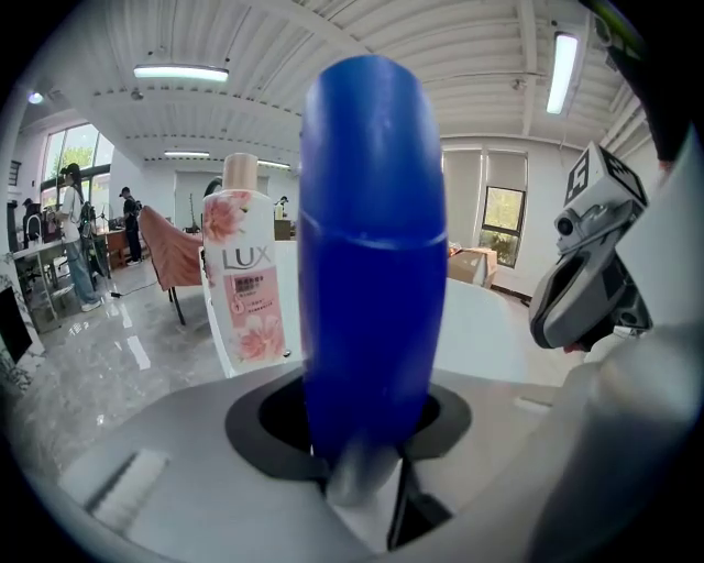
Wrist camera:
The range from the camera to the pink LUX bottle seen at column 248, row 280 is 137 millimeters.
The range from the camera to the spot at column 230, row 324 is 137 millimeters.
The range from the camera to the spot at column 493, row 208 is 2423 millimeters.
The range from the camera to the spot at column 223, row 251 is 118 millimeters.
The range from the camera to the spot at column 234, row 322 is 138 millimeters.
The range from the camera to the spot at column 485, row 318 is 514 millimeters.
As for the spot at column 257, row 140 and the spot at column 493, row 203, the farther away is the spot at column 257, row 140.
